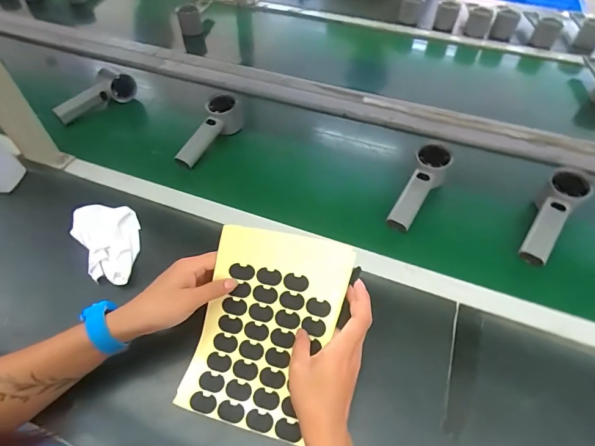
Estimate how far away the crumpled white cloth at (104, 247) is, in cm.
49.8
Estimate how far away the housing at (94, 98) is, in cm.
70.5
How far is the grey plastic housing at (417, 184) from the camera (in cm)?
54.8
